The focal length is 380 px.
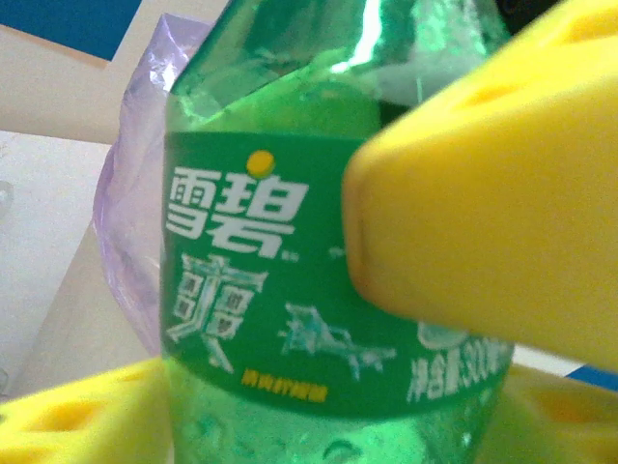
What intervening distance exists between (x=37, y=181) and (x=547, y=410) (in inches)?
22.13

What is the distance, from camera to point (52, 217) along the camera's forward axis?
447 mm

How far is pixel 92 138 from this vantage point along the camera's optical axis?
615 mm

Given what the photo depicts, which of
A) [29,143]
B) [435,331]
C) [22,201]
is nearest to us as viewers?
[435,331]

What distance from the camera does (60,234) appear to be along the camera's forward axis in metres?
0.437

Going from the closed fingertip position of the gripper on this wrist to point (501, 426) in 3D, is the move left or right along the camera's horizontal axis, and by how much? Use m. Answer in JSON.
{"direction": "right", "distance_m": 0.033}

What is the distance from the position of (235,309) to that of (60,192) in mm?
522

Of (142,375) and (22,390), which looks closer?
(142,375)

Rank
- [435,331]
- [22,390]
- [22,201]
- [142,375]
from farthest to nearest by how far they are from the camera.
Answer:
[22,201] → [22,390] → [142,375] → [435,331]

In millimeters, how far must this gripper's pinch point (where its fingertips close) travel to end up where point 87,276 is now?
412

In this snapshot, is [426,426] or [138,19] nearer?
[426,426]

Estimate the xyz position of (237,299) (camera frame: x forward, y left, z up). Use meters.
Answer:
(0.061, 0.012, -0.011)

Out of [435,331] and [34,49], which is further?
[34,49]

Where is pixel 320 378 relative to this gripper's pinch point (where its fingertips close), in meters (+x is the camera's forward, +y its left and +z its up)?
(-0.035, 0.000, 0.012)

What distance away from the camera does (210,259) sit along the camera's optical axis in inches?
2.45

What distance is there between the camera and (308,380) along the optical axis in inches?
2.32

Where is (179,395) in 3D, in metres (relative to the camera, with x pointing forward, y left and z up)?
(0.071, 0.025, -0.031)

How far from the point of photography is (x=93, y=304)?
403 mm

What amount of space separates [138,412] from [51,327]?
36.3 centimetres

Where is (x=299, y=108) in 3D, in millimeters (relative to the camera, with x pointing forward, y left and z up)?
(58, 1, 19)

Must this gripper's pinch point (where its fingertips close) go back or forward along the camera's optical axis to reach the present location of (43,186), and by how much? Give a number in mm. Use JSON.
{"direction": "forward", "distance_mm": 376}

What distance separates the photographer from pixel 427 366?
0.191ft

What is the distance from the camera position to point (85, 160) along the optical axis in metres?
0.553

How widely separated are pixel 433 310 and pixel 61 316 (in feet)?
1.372

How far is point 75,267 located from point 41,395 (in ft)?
1.337

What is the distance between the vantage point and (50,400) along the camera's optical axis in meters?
0.069
